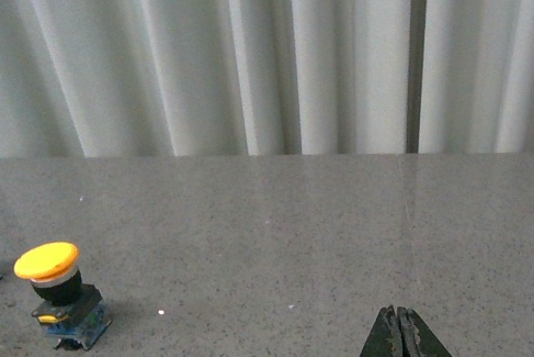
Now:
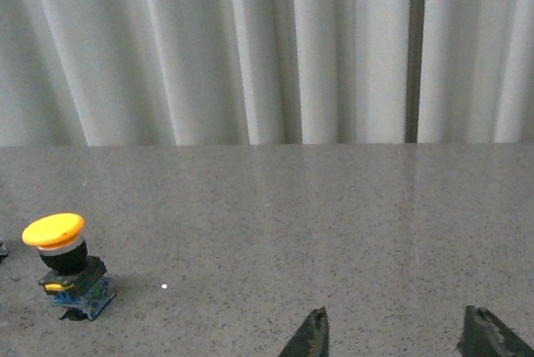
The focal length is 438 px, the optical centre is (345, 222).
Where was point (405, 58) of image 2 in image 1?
[406, 67]
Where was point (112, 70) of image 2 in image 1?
[108, 80]
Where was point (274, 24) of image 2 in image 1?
[273, 33]
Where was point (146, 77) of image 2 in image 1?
[143, 86]
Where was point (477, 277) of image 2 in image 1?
[480, 302]
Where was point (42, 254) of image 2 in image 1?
[35, 285]
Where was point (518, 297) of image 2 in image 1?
[521, 323]
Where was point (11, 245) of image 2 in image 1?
[6, 267]
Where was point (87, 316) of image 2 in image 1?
[82, 346]
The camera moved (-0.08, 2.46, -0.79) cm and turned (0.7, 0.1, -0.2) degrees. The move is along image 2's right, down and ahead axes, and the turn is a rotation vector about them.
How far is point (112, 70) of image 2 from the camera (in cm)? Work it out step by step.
Same point in image 1: (108, 80)
Lens distortion: small
Without the rotation = (108, 80) rotated by (-0.7, -0.1, 0.2) degrees = (108, 85)
Parallax in y = 85 − 70 = 15 px
Pixels from centre = 85 − 222 = -137 px
Depth = (focal length × move down − pixels from centre × move ahead) ÷ parallax = (438 × 2.46 − (-137) × (-0.79)) ÷ 15 = (1077.48 − 108.23) ÷ 15 = 969.25 ÷ 15 = 64.6 cm
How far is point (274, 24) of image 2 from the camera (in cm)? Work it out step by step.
Same point in image 1: (273, 33)
Lens distortion: small
Without the rotation = (273, 33) rotated by (-0.7, -0.1, 0.2) degrees = (273, 39)
Parallax in y = 39 − 24 = 15 px
Pixels from centre = 39 − 222 = -183 px
Depth = (focal length × move down − pixels from centre × move ahead) ÷ parallax = (438 × 2.46 − (-183) × (-0.79)) ÷ 15 = (1077.48 − 144.57) ÷ 15 = 932.91 ÷ 15 = 62.2 cm
